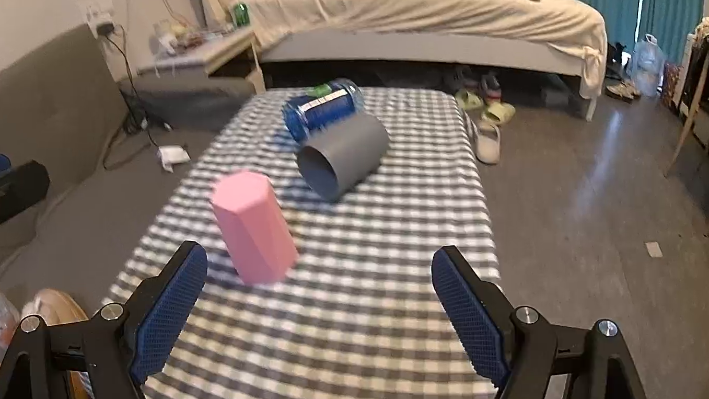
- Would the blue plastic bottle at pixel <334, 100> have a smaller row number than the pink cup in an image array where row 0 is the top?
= yes
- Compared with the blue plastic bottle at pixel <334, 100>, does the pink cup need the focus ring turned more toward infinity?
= no
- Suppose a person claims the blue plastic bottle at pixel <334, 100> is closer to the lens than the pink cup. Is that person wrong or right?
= wrong
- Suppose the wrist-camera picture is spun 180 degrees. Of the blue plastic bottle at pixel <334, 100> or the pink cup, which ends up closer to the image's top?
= the pink cup
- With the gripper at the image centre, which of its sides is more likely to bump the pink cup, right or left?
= left
